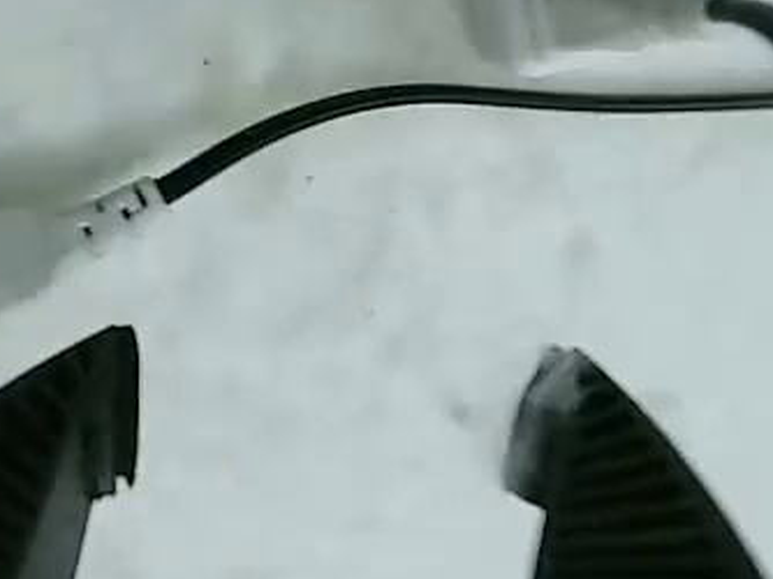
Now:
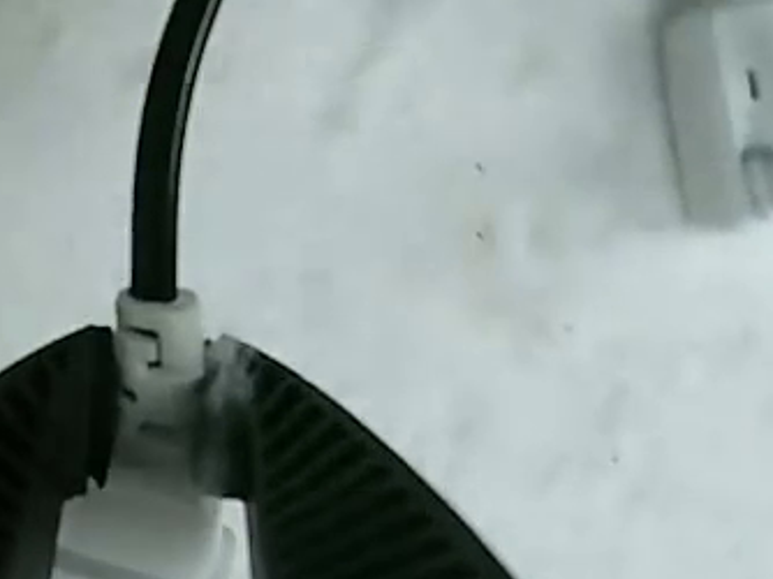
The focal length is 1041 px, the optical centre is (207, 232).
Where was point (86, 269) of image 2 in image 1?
out of view
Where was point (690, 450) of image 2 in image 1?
[464, 315]
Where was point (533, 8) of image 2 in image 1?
out of view
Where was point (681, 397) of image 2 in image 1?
[455, 257]
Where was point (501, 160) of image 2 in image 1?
out of view
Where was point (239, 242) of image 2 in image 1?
out of view
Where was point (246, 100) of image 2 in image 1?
out of view
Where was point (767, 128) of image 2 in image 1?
out of view
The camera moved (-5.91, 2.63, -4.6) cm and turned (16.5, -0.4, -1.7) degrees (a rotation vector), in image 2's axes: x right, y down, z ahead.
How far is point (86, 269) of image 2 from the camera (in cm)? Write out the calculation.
Match in image 1: out of view, so can't triangulate
Depth ≈ 23.0 cm
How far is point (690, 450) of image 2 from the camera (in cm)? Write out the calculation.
Match in image 1: (464, 315)
Lens distortion: small
Without the rotation = (464, 315) rotated by (-16.5, 0.4, 1.7) degrees = (482, 642)
Parallax in x = 482 − 690 = -208 px
Pixels from centre = 482 − 207 = 275 px
Depth = (focal length × move right − pixels from centre × move ahead) ÷ parallax = (1041 × (-5.91) − 275 × (-4.6)) ÷ (-208) = (-6152.31 − (-1265)) ÷ (-208) = -4887.31 ÷ (-208) = 23.5 cm
